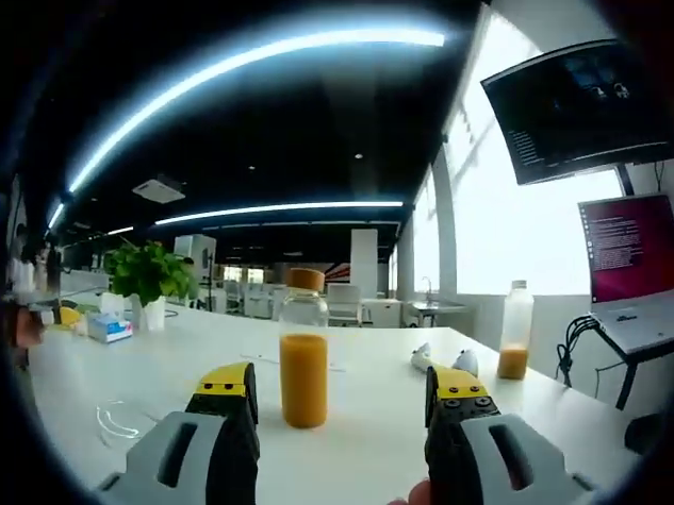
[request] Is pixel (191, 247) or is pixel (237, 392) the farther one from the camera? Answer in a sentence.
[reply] I think pixel (191, 247).
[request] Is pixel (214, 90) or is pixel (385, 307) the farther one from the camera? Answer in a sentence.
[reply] I think pixel (385, 307).
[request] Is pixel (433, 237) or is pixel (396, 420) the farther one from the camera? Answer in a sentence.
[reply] I think pixel (433, 237).
